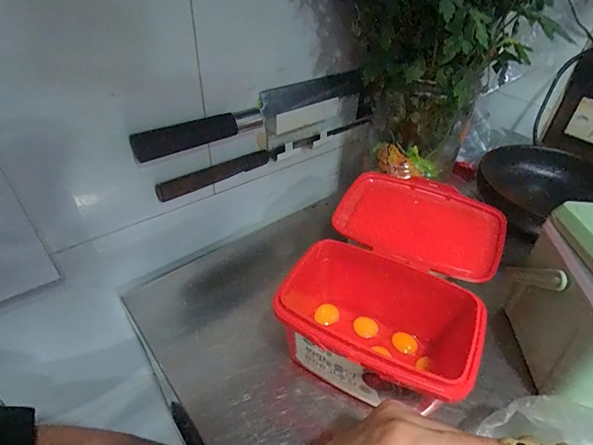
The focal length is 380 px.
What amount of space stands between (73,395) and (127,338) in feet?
0.34

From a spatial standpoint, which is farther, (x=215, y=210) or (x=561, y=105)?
(x=561, y=105)

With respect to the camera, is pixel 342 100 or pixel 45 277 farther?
pixel 342 100

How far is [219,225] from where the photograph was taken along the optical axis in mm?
499

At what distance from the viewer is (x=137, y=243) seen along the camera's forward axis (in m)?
0.44

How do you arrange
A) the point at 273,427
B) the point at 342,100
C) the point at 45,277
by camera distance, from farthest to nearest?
the point at 342,100, the point at 45,277, the point at 273,427

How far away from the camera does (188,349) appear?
0.58 m

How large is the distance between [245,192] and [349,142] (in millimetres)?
182

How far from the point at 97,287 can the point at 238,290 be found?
0.20m

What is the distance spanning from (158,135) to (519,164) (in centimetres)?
52.3

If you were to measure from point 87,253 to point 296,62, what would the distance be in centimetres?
31.2

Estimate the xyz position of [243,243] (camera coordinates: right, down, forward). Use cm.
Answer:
(-7.5, 2.9, 53.4)

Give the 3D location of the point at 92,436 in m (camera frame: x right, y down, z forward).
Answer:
(-0.165, 0.173, 0.303)

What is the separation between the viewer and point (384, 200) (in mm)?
418

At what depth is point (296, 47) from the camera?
416mm

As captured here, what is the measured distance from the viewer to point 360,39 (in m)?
0.45

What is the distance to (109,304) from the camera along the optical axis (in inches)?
18.20

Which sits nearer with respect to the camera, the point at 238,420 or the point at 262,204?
the point at 238,420

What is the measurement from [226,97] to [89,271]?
0.818ft

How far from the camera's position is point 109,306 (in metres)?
0.46

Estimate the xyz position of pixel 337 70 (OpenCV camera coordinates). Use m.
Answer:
(0.051, -0.191, 0.472)

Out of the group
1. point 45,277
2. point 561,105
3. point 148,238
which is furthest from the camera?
point 561,105

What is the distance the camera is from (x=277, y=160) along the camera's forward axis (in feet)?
1.57
